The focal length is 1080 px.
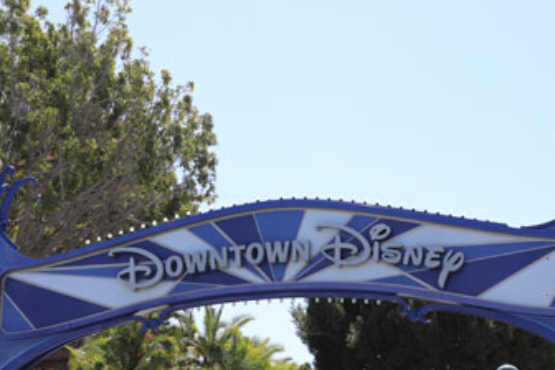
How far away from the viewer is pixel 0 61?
30749 millimetres

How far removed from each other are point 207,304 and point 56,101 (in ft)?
43.3

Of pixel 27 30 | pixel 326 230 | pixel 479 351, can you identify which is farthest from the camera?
pixel 479 351

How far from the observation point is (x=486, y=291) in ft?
60.8

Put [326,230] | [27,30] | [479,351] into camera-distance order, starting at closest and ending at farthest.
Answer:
[326,230] → [27,30] → [479,351]

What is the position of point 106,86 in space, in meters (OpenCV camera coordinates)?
(-5.30, -3.04, 33.71)

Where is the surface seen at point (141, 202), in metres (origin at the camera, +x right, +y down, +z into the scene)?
(-4.33, 0.56, 34.44)

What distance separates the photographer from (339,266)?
19.3 meters

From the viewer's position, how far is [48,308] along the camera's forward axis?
21056 millimetres

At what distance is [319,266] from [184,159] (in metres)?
17.2

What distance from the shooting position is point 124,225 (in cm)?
3506

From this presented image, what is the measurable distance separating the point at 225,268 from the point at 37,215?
14096 mm

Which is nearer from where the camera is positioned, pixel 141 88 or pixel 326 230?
pixel 326 230

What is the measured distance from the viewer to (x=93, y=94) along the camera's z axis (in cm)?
3340

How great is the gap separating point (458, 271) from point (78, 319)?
7335 millimetres

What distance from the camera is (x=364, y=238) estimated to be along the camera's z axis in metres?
19.3

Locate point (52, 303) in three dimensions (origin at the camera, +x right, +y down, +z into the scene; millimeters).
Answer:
(-4382, 2299, 21072)

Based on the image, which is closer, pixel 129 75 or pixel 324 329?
pixel 129 75

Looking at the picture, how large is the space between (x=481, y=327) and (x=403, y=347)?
3.16m

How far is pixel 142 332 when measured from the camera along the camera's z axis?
33521 mm

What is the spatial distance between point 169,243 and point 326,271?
10.5ft

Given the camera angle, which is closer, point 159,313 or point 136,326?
point 159,313

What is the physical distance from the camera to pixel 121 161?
34.0 meters
